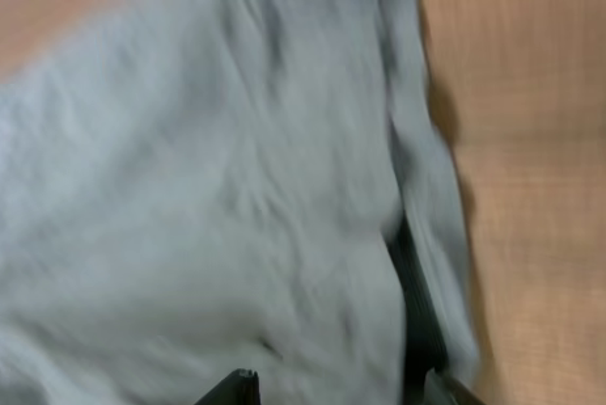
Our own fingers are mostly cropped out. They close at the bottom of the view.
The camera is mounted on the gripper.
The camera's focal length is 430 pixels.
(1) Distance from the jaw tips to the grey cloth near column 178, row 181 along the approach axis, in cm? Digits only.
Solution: 17.7
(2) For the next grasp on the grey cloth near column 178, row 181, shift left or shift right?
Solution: left
